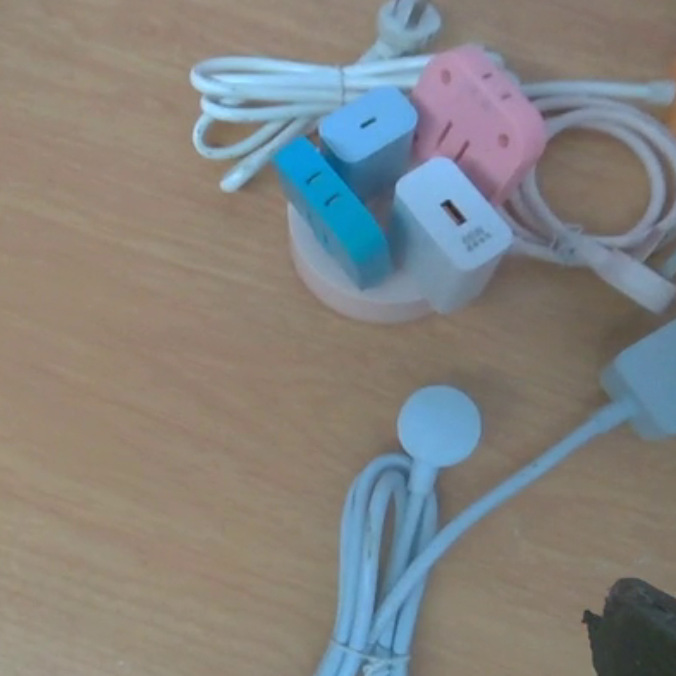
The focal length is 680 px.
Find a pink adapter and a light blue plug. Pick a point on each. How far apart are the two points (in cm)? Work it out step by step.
Pink adapter: at (479, 121), depth ≈ 29.7 cm
Light blue plug: at (350, 233), depth ≈ 27.0 cm
Difference in the image plane ≈ 8.2 cm
Depth difference = 29.7 - 27.0 = 2.7 cm
Total distance = sqrt(difference in the image plane^2 + depth difference^2) = sqrt(8.2^2 + 2.7^2) = 8.6 cm
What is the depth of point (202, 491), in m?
0.328
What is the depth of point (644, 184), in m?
0.362
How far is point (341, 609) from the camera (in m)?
0.294
